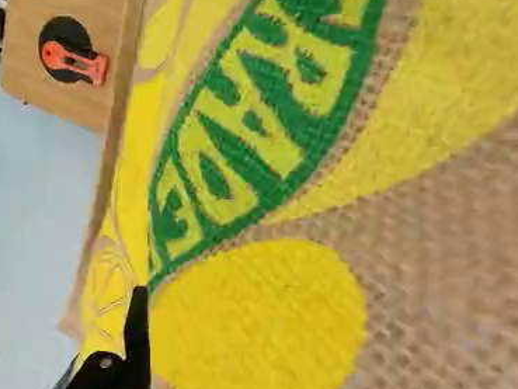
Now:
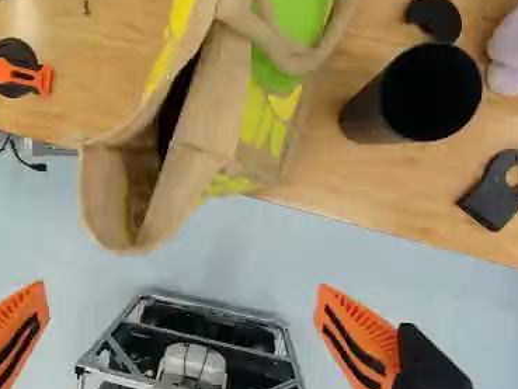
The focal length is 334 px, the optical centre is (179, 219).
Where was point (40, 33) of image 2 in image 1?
[96, 13]
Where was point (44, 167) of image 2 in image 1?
hidden
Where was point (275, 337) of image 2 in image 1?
hidden
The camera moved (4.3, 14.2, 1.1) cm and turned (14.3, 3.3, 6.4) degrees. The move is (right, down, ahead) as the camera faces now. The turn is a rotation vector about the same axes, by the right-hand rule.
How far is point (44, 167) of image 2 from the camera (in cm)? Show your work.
Same point in image 1: hidden, so can't triangulate
Depth by eye ~ 127.4 cm
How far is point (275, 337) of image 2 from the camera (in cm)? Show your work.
Same point in image 1: hidden, so can't triangulate
Depth by eye ~ 109.6 cm
